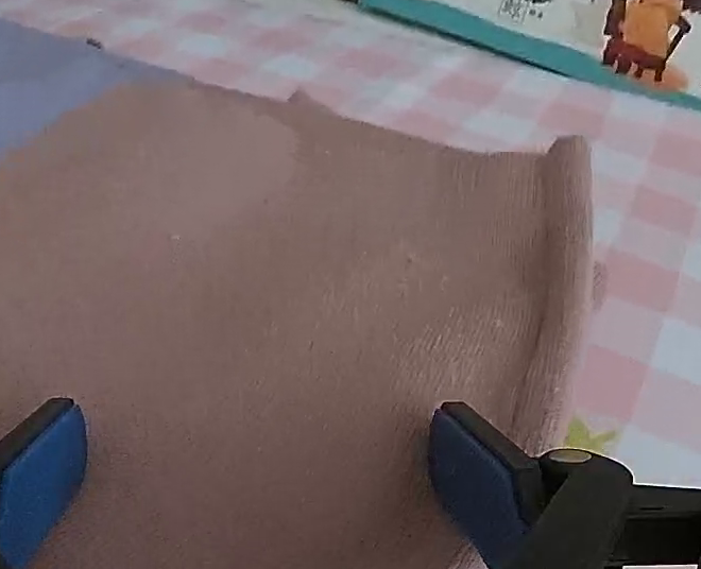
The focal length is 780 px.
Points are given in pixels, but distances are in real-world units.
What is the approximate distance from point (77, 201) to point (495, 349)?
121 millimetres

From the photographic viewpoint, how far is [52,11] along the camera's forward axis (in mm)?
435

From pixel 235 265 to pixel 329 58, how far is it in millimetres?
224

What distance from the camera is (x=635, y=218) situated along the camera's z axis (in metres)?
0.286

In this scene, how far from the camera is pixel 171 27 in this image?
1.357 ft

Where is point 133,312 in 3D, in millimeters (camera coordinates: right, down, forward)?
(-50, 7, 178)

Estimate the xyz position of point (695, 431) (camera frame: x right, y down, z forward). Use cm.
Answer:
(9.5, 4.1, 20.1)

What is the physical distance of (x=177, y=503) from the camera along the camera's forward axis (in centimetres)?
14.3

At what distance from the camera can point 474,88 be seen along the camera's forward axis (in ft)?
1.201

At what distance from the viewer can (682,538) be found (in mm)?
85

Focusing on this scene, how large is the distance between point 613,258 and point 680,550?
0.190 m

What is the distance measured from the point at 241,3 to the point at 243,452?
0.364 m

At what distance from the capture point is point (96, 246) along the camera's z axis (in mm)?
196

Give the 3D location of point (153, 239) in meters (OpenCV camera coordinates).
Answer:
(-0.050, -0.011, 0.198)

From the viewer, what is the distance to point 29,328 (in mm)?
174

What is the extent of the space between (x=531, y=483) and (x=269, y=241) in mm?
111

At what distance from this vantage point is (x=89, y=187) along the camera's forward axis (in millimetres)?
216

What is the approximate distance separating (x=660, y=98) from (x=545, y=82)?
0.192 ft
